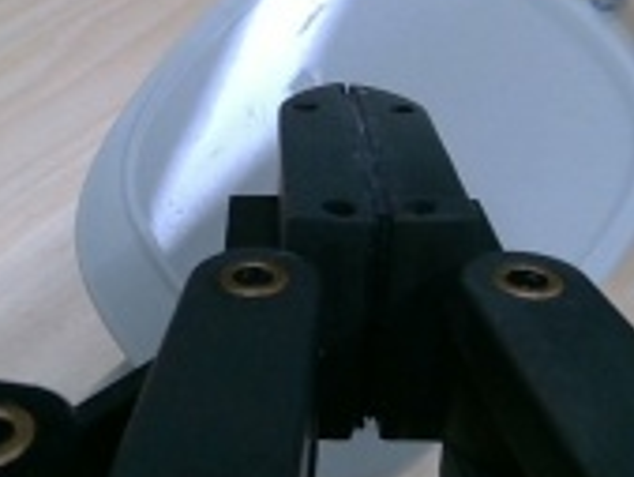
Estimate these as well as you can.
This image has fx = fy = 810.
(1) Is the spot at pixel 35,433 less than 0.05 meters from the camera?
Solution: No.
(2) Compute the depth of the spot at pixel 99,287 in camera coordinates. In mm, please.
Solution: 133 millimeters.
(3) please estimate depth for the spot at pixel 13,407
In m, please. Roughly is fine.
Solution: 0.06 meters.
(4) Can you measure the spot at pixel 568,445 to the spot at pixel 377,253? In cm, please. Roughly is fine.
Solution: 3 centimeters.
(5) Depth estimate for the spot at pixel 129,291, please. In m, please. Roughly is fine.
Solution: 0.13 meters.
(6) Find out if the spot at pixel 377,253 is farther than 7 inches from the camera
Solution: No.
